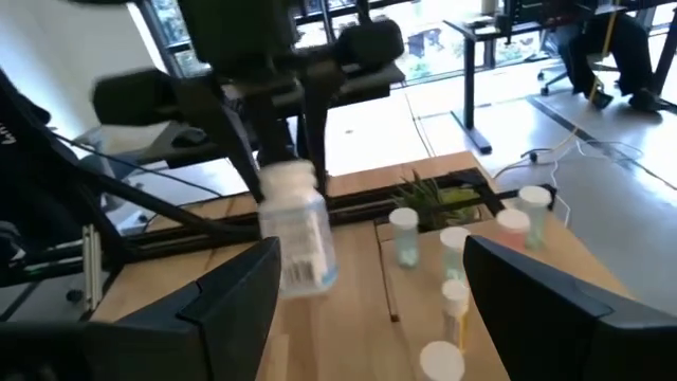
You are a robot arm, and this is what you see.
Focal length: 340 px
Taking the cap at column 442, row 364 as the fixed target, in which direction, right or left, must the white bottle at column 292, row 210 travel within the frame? right
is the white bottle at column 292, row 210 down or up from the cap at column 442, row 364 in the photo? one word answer up
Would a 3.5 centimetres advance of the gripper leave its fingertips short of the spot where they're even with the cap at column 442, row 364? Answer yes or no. yes
